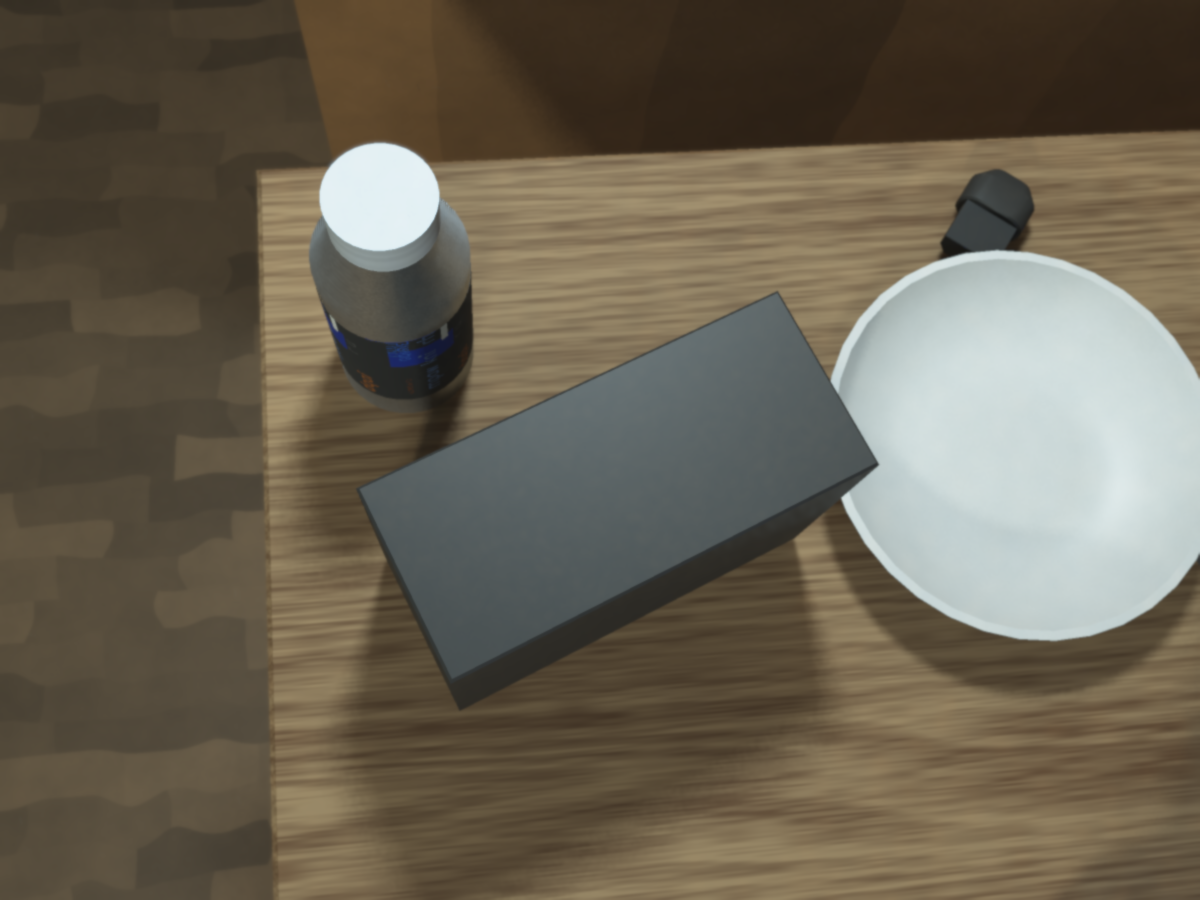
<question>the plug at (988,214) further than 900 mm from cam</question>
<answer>No</answer>
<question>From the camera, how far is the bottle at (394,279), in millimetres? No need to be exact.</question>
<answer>Around 332 mm</answer>
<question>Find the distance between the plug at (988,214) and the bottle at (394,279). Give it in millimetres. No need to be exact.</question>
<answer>Around 227 mm</answer>
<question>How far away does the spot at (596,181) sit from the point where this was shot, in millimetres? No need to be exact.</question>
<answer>Around 451 mm</answer>
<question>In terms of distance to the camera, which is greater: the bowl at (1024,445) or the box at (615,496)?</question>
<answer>The bowl</answer>
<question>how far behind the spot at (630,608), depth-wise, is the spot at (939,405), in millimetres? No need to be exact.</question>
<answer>Around 77 mm</answer>
